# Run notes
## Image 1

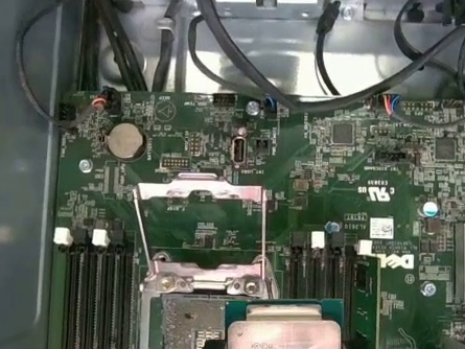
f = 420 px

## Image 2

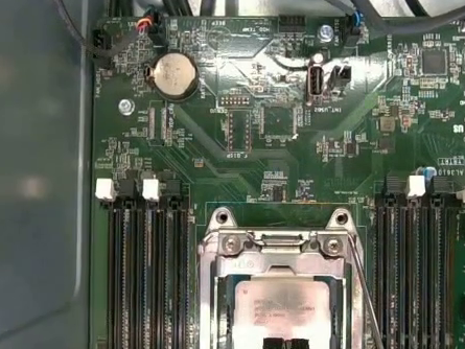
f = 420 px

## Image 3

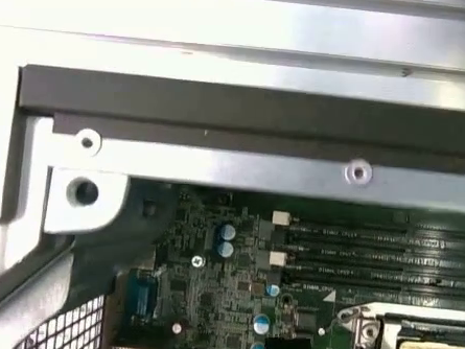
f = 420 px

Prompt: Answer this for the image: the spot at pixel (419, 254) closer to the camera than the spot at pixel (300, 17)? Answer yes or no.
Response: Yes.

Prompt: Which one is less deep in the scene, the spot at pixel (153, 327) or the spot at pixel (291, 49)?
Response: The spot at pixel (153, 327).

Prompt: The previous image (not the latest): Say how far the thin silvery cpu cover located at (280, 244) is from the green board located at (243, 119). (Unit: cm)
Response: Approximately 6.1 centimeters.

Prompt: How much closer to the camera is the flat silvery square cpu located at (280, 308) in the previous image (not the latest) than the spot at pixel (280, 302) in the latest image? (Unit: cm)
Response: 3.6 centimeters.

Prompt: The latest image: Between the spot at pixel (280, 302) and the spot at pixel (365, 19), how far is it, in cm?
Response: Approximately 17.7 centimeters.

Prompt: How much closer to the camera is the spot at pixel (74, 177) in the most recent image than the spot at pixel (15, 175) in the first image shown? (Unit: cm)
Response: 13.0 centimeters.

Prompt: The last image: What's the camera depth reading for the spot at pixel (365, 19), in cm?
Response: Approximately 25.3 centimeters.

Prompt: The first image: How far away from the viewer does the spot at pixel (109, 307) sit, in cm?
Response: Approximately 23.0 centimeters.

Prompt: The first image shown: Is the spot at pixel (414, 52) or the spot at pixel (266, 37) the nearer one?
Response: The spot at pixel (414, 52).

